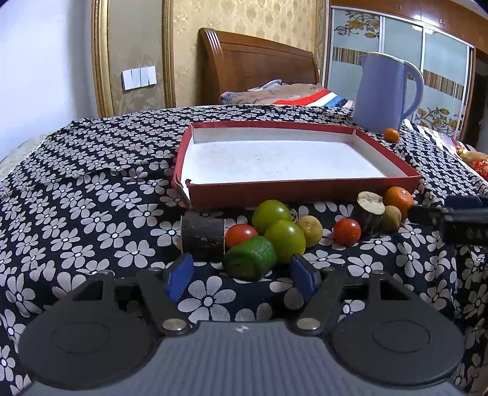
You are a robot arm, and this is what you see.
From where this photo was taken, how far away is the flowered tablecloth seen at x=101, y=210?

~0.225 meters

Which is closer: the red tray seen at x=302, y=191, the dark stubby cylinder seen at x=203, y=235?

The dark stubby cylinder

Give me the width of the dark stubby cylinder seen at x=203, y=235, please.

~0.032 meters

What is the direct line distance between the red tray seen at x=302, y=191 and the cut brown chunk seen at x=369, y=210?

~0.071 meters

Tell me the distance from the viewpoint to the yellowish small fruit seen at x=311, y=226.

~0.191 meters

